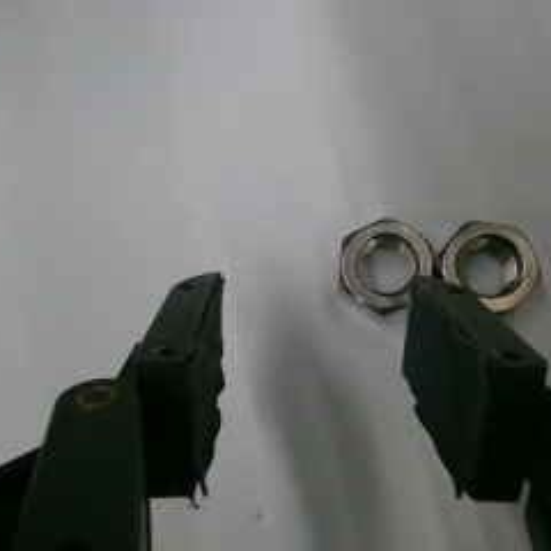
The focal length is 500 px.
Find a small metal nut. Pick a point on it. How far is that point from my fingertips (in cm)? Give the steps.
Where the fingertips would meet: pixel (305, 304), depth ≈ 11.2 cm
Small metal nut: pixel (386, 235), depth ≈ 12.5 cm
Ahead = object depth - fingertip depth = 12.5 - 11.2 = 1.3 cm
Right of the fingertips ≈ 2.2 cm
Down from the fingertips ≈ -1.7 cm
Total distance = √(ahead² + right² + down²) = √(1.3² + 2.2² + (-1.7)²) = 3.1 cm
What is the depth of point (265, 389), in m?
0.128
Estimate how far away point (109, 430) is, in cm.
6.2
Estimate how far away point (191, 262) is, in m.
0.136
